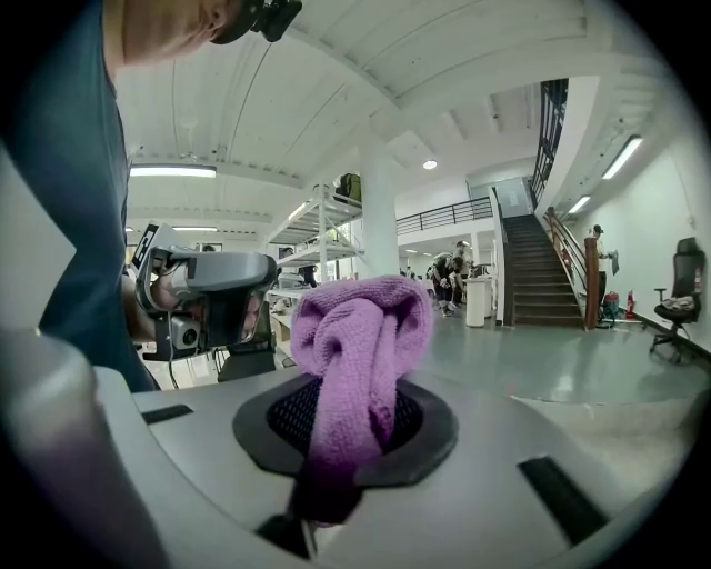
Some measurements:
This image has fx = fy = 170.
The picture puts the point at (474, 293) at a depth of two hundred thirty centimetres.
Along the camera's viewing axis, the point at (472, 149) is four hundred sixty-five centimetres out.
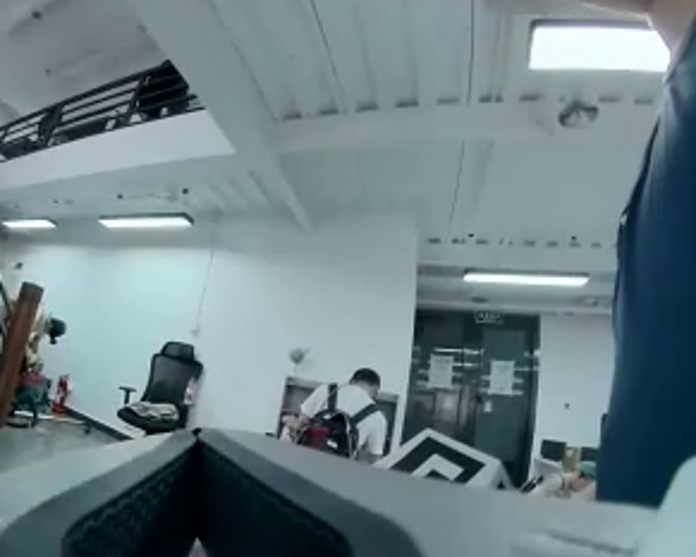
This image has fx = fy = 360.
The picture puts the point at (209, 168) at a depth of two hundred forty-five centimetres.
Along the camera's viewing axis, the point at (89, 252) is three hundred seventy-five centimetres out.
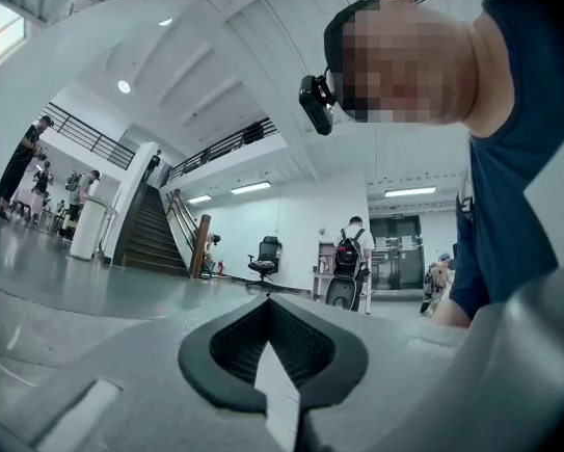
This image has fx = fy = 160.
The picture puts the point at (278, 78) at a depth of one hundred fifty-seven centimetres.
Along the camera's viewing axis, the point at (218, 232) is four hundred fifty-three centimetres out.
